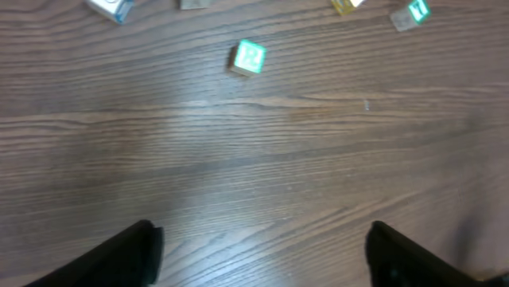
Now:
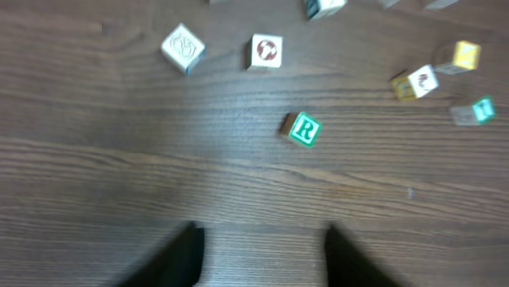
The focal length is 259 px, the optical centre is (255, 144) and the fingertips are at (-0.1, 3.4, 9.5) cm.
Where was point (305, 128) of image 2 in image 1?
[249, 55]
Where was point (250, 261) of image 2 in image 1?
[228, 196]
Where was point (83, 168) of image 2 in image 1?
[38, 137]
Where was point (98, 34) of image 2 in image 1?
out of view
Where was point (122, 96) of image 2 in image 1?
[57, 57]
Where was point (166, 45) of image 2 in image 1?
out of view
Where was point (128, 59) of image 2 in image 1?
[54, 17]
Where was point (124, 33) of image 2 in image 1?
out of view
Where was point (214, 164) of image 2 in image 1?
[171, 110]
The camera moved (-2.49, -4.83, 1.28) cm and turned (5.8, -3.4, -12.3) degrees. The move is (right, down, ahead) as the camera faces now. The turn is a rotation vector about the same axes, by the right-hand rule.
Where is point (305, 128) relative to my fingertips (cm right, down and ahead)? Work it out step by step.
In image 1: (249, 55)
Lens distortion: small
Without the rotation = (249, 55) rotated by (-5.8, 3.4, 12.3) degrees = (280, 85)
Shift in y = 85 − 128 = -43 px
Pixels from centre = 85 − 144 = -59 px
Depth = (focal length × move down − pixels from centre × move ahead) ÷ shift = (259 × (-4.83) − (-59) × 1.28) ÷ (-43) = (-1250.97 − (-75.52)) ÷ (-43) = -1175.45 ÷ (-43) = 27.3 cm
Right of the camera = (x − centre x) × depth ÷ focal length = (305 − 255) × 27.3 ÷ 259 = 5.3 cm
Down from the camera = (y − centre y) × depth ÷ focal length = (128 − 144) × 27.3 ÷ 259 = -1.7 cm
From the fingertips = (right, down, depth) − fingertips = (5.3, -1.7, 27.3) − (-0.1, 3.4, 9.5) = (5.4, -5.1, 17.8) cm
Is that point where the fingertips would close? no
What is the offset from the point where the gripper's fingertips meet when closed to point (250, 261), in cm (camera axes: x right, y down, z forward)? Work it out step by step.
In image 1: (228, 196)
Lens distortion: small
Without the rotation = (228, 196) rotated by (-5.8, 3.4, 12.3) degrees = (229, 218)
Shift in y = 218 − 261 = -43 px
Pixels from centre = 218 − 144 = 74 px
Depth = (focal length × move down − pixels from centre × move ahead) ÷ shift = (259 × (-4.83) − 74 × 1.28) ÷ (-43) = (-1250.97 − 94.72) ÷ (-43) = -1345.69 ÷ (-43) = 31.3 cm
Right of the camera = (x − centre x) × depth ÷ focal length = (250 − 255) × 31.3 ÷ 259 = -0.6 cm
Down from the camera = (y − centre y) × depth ÷ focal length = (261 − 144) × 31.3 ÷ 259 = 14.1 cm
From the fingertips = (right, down, depth) − fingertips = (-0.6, 14.1, 31.3) − (-0.1, 3.4, 9.5) = (-0.5, 10.7, 21.8) cm
Is that point where the fingertips would close? no
